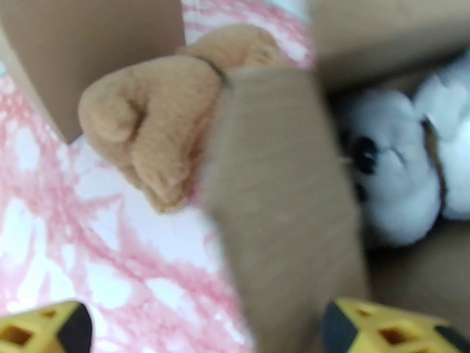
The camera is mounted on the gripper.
> For the white plush seen at x=430, y=156, what's the left/right correction for the gripper? Give it in inches.
5.2 inches right
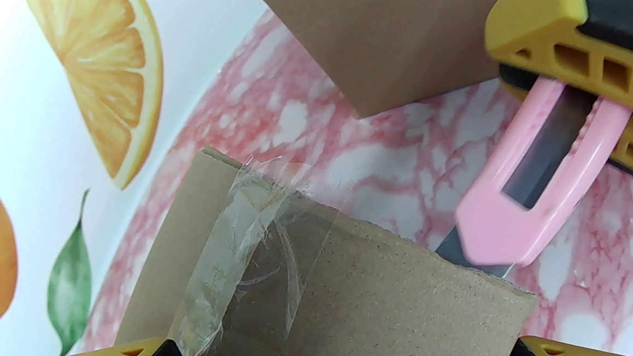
> For the larger box seen at x=392, y=10, what's the left/right correction for the gripper? Give it in inches.
1.8 inches right
